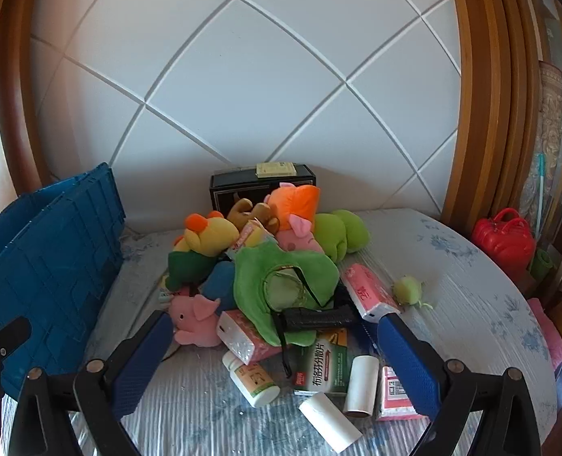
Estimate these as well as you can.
Need depth of the surface at x=168, y=303 from the camera. (Unit: inches)
approx. 19.1 in
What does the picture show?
A pile of plush toys, boxes and cylindrical containers sits on a pale patterned surface in front of a padded-looking white wall, with robot gripper parts in the foreground.
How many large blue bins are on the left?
There is one large blue bin on the left.
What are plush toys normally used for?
They are normally used for play, cuddling or decoration.
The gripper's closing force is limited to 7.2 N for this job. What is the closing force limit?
7.2 N
